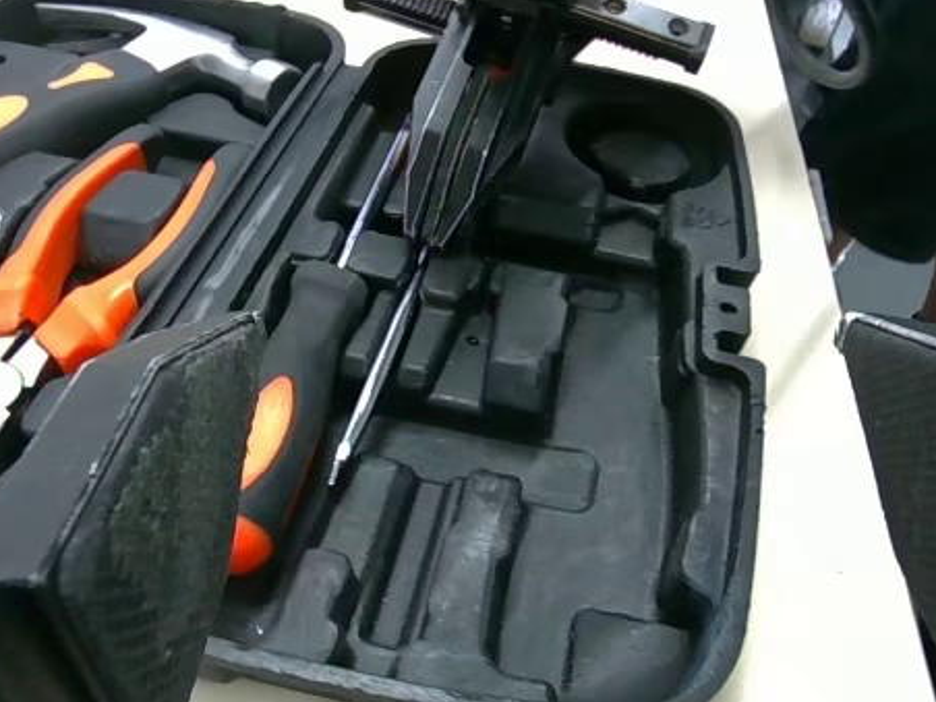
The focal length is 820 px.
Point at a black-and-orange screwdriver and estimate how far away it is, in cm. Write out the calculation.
Location: (330, 297)
Edges: (270, 333), (339, 356)
Apparent size = sqrt((339 - 270)^2 + (356 - 333)^2) = 73 px
Physical size: about 1.9 cm
Distance from the camera = focal length * physical size / apparent size = 820 * 1.9 / 73 = 21.3 cm
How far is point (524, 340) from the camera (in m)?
0.222
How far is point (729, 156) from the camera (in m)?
0.284
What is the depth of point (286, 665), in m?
0.155
